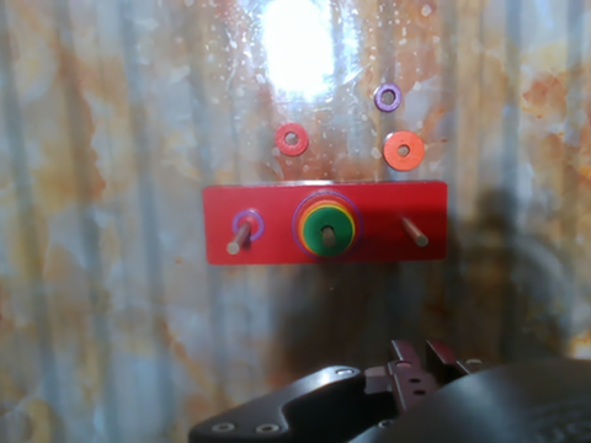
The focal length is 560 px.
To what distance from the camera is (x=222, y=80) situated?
406mm

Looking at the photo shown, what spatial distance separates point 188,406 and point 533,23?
39.1 centimetres

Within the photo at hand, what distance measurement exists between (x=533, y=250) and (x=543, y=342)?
77mm

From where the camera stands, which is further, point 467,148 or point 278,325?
point 278,325

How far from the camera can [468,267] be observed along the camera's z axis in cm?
42.5

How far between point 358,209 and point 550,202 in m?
0.147

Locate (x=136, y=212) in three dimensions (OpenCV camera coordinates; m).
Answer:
(-0.120, -0.007, 0.426)

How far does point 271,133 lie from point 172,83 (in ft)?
0.258

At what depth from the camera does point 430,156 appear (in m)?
0.410

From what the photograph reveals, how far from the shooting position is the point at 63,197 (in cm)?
42.7

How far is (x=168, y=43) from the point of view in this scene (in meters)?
0.403

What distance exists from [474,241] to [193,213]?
21.5 cm

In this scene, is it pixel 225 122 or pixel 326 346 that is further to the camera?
pixel 326 346

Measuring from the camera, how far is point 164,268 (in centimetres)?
43.4

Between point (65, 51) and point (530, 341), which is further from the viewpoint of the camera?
point (530, 341)

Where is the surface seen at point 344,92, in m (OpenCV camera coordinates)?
(0.035, -0.094, 0.404)

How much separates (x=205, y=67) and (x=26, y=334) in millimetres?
250

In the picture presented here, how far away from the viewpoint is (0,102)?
0.415 metres

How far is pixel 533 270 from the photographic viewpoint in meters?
0.423

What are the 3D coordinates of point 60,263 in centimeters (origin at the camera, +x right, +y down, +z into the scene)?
(-17.8, 3.2, 43.6)

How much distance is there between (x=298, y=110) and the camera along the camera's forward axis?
408 mm
